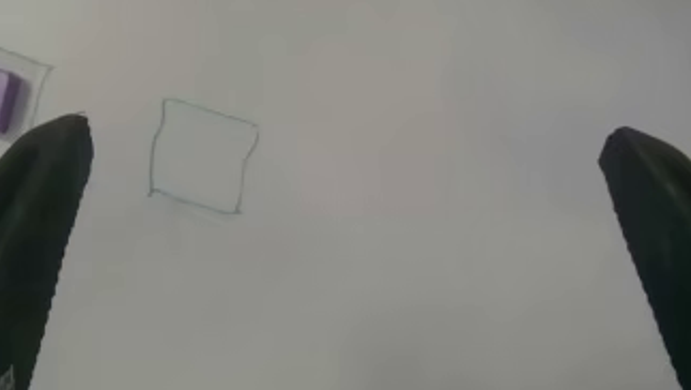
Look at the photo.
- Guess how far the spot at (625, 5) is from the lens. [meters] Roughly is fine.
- 0.38 m
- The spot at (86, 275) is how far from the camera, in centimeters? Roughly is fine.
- 34 cm
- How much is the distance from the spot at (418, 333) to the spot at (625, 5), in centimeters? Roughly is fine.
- 21 cm
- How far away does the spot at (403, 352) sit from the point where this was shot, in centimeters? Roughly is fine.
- 36 cm
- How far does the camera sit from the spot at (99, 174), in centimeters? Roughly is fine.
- 34 cm
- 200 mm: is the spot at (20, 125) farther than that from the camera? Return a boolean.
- True
